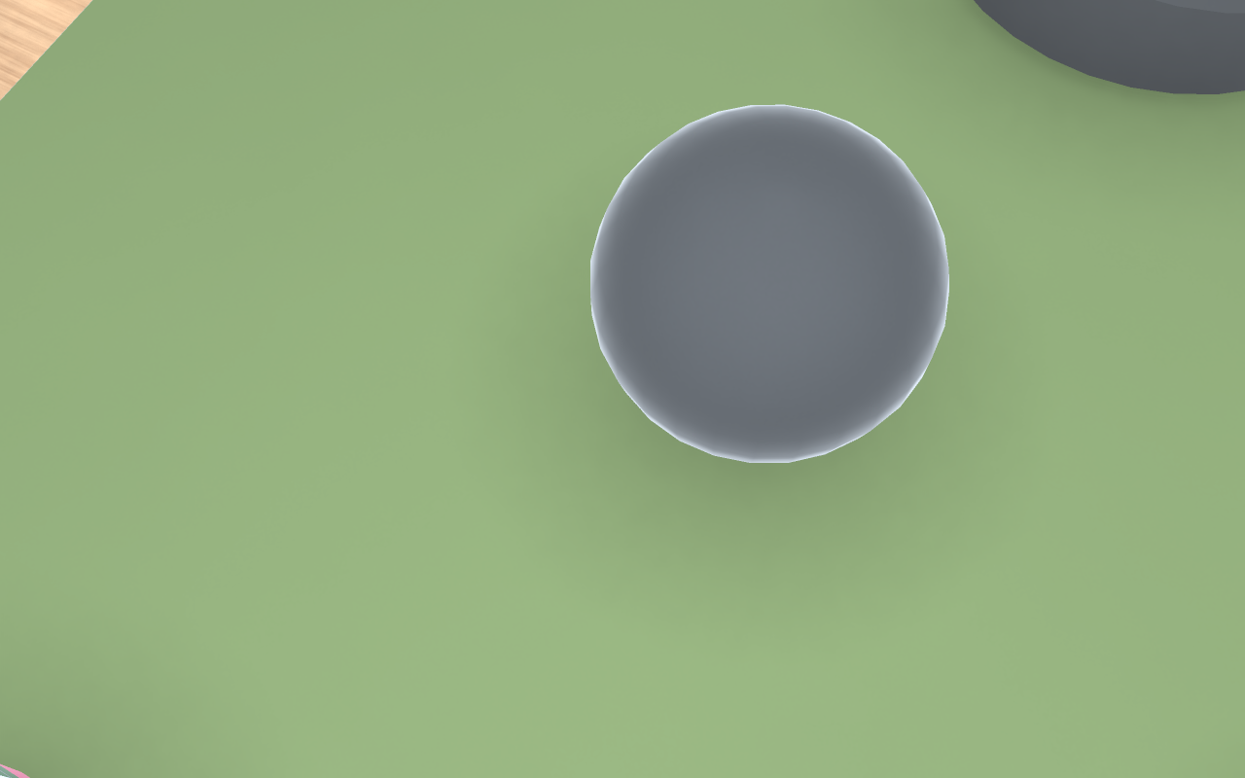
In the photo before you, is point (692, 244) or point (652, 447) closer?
point (692, 244)

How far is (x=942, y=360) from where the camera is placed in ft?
0.856

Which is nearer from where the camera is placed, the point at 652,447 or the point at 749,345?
the point at 749,345

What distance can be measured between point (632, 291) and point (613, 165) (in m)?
0.081

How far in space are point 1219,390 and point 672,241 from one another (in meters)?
0.131

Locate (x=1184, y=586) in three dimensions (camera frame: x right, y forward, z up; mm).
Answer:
(110, 240, -39)

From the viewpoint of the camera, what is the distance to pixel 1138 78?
282 mm

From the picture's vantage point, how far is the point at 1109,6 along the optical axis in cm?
26.8

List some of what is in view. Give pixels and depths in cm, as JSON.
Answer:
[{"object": "ball", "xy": [769, 283], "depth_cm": 19.8}]

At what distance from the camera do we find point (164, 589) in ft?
0.793

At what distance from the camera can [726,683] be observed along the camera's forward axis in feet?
0.764

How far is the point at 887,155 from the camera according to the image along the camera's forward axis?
0.213 m

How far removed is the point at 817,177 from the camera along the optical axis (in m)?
0.202

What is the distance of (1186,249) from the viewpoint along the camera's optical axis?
0.272 m

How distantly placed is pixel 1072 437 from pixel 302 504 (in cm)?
15.9

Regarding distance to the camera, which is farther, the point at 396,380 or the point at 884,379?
the point at 396,380

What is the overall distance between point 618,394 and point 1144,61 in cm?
14.2

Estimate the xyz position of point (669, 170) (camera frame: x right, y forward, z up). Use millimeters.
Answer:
(8, 210, 38)
